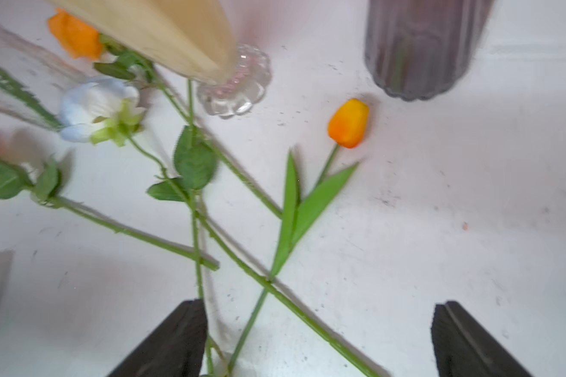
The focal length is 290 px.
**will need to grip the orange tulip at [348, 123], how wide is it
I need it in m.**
I'd say 0.032 m.

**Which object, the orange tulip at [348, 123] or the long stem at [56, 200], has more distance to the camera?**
The long stem is more distant.

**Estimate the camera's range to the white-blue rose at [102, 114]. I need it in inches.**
Its depth is about 12.5 in.

